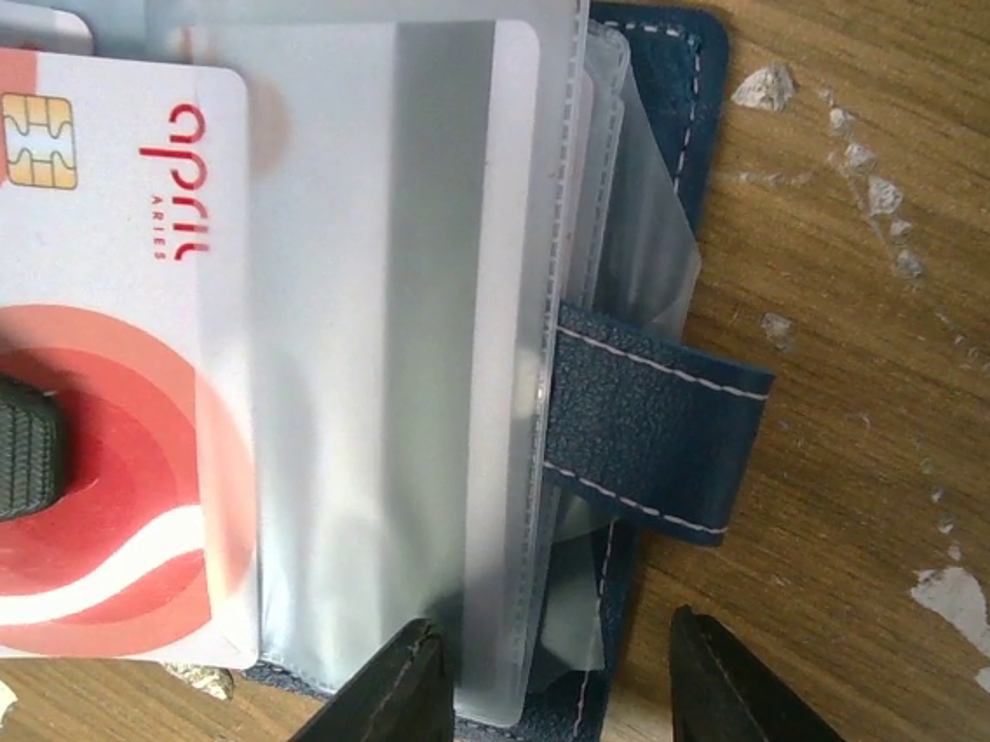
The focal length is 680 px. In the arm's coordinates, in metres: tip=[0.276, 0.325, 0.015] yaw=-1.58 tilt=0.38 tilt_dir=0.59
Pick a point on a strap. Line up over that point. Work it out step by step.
Strap: at (654, 418)
Going straight down, the gripper lands at: (562, 654)
Offset right in the picture ≈ 0.014 m
Offset up in the picture ≈ 0.035 m
Picture right, in the arm's axes = (cos(yaw), sin(yaw)) = (cos(-1.58), sin(-1.58)) = (-0.009, -1.000)
Picture up, in the arm's axes = (-sin(yaw), cos(yaw)) = (1.000, -0.009)
Move = offset right × picture right + offset up × picture up = 0.014 × (-0.009, -1.000) + 0.035 × (1.000, -0.009) = (0.035, -0.014) m
Goal = tip + move = (0.276, 0.325) + (0.035, -0.014) = (0.311, 0.311) m
Length of the move = √(0.035² + (-0.014)²) = 0.038 m
Lined up before moving (within 0.02 m)? 0.038 ≥ 0.02, so no
